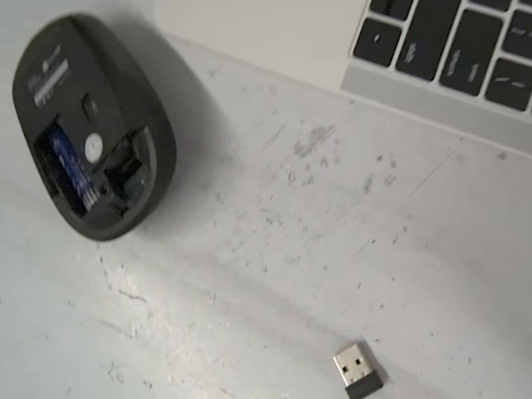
[request] The black mouse stays put; if you carried the wireless mouse receiver there, would you move it right or left across the image?
[reply] Left.
[request] To get the wireless mouse receiver to the black mouse, which way does it have to go in the frame: down or up?
[reply] Up.
[request] From this view, does the black mouse appear narrower than 4.8 inches? Reply YES or NO.
[reply] YES.
